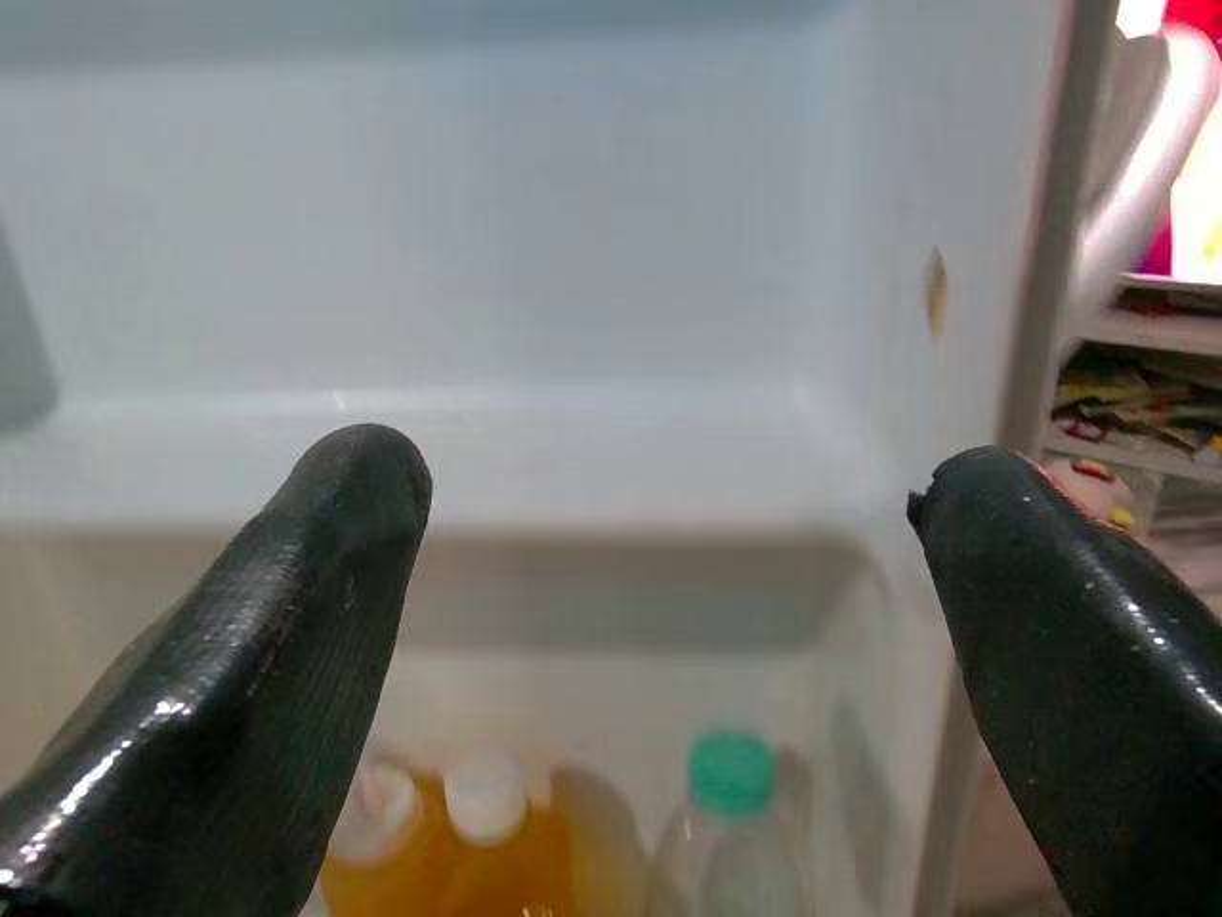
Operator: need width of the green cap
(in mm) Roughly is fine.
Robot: 29 mm
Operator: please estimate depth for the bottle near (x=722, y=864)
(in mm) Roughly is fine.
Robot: 277 mm
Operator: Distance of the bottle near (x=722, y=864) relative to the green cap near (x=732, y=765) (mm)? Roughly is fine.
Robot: 51 mm
